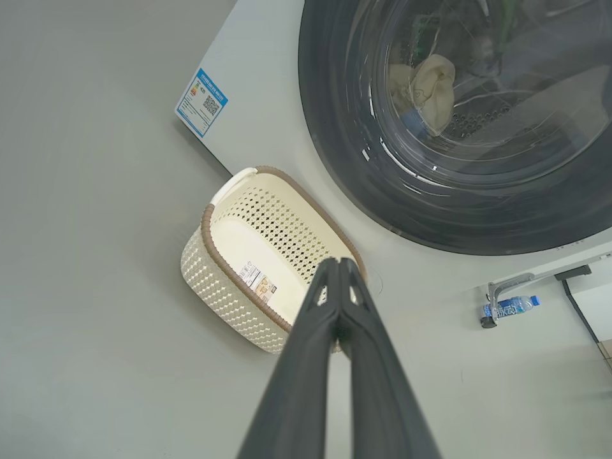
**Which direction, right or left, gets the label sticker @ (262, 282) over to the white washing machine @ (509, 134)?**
right

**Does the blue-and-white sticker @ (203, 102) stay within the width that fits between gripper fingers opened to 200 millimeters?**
yes

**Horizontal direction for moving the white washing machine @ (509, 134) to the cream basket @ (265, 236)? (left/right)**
left

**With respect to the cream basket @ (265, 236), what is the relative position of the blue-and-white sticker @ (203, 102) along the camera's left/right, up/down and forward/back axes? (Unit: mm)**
left: 94; up: 237; back: 72

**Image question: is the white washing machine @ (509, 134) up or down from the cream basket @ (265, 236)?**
up

